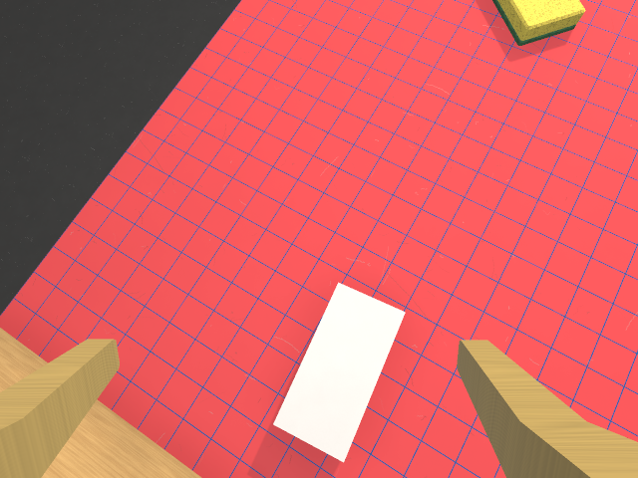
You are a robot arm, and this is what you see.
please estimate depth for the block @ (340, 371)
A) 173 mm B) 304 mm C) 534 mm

B

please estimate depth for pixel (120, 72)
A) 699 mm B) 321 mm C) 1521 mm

C

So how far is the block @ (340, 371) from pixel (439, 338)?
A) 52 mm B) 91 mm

B

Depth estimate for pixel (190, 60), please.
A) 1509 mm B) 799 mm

A

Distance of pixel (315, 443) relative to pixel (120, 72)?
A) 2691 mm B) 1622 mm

B

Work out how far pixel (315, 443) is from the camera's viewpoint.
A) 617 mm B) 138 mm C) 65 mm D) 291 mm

D

